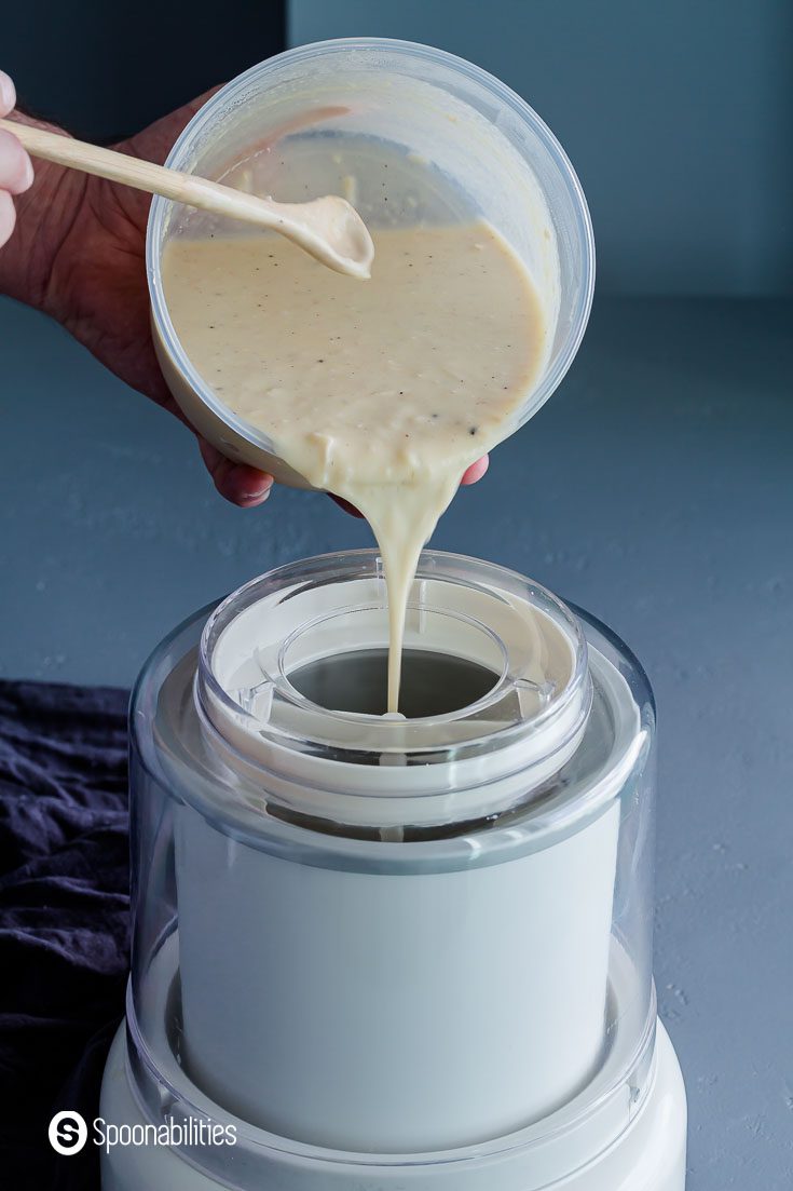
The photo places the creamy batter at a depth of 83.2 cm.
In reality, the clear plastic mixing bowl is 16.1 cm wide.
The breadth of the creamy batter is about 14.1 cm.
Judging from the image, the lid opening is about 7.8 cm long.
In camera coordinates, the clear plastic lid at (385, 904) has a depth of 73.8 cm.
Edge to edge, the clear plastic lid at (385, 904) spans 21.6 cm.
